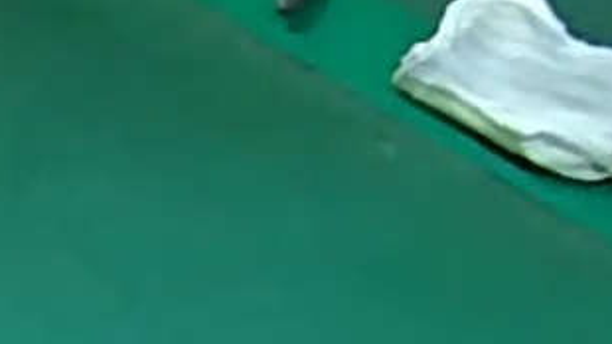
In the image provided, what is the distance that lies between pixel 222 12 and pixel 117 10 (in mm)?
48

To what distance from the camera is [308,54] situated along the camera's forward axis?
24.40 inches

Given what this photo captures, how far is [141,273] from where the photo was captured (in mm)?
477

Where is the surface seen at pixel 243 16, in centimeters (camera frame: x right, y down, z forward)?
(-2.8, -6.9, 63.0)

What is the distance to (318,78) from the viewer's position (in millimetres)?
603

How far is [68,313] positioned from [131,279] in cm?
2.7

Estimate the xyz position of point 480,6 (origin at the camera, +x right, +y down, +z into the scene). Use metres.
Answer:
(0.073, -0.069, 0.608)

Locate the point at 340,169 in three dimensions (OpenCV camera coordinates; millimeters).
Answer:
(13, -1, 548)

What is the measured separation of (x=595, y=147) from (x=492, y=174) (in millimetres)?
41

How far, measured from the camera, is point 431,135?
1.884ft

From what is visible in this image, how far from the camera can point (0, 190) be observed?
500 millimetres

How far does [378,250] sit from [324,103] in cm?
9.9

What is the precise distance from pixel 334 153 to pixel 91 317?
138 millimetres

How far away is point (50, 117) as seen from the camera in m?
0.54

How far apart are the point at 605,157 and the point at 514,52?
0.06 m

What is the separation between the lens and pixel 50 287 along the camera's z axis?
0.47m

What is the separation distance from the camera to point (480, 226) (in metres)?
0.53

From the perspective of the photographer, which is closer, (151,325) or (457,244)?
(151,325)

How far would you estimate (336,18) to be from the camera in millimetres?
646
